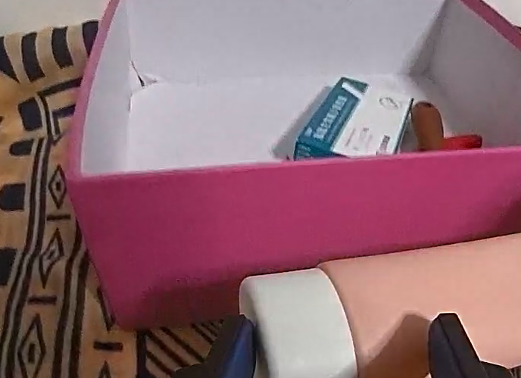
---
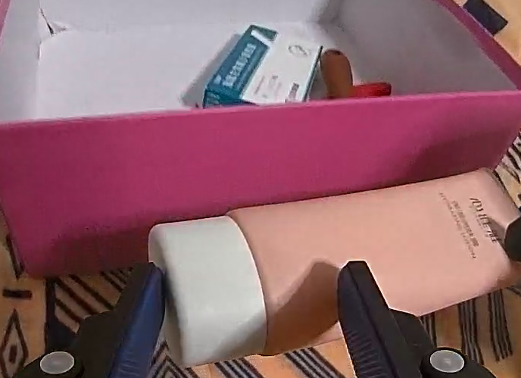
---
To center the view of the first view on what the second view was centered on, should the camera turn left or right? right
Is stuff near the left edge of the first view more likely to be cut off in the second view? yes
